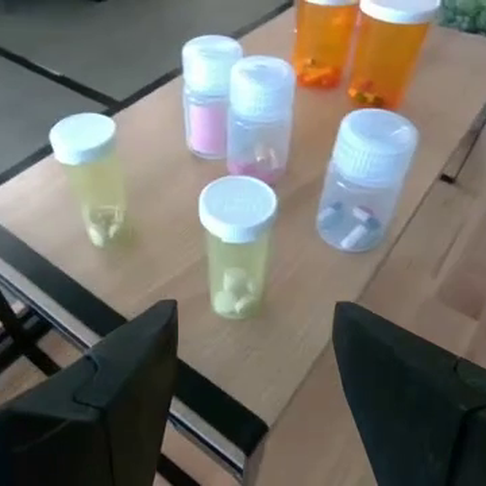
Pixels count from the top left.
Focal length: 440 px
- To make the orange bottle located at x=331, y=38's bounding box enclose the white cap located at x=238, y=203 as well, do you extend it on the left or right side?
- left
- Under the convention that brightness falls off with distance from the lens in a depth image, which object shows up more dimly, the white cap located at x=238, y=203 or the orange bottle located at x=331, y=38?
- the orange bottle
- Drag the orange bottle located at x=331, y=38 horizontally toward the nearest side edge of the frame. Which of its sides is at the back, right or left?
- left
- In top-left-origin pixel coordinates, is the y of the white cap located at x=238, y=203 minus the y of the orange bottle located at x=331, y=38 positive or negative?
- positive
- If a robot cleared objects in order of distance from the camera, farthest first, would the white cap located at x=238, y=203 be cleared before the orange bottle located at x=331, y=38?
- no
